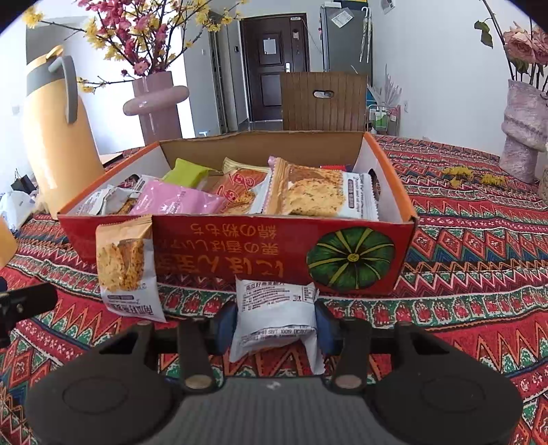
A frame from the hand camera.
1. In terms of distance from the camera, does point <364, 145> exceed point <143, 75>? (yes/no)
No.
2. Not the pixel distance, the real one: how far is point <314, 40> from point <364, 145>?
~448.1 centimeters.
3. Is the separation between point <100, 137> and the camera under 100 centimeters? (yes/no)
No.
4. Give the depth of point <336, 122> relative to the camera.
~102.3 centimeters.
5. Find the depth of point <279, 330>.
~12.2 centimeters.
